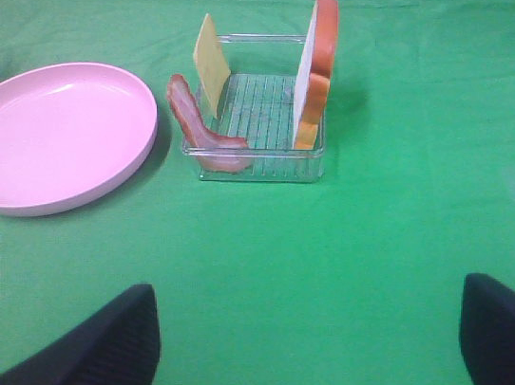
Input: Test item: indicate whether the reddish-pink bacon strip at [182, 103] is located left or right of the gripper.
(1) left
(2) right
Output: (1) left
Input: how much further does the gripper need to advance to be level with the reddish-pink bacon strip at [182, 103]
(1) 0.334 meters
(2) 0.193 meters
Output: (1) 0.334 meters
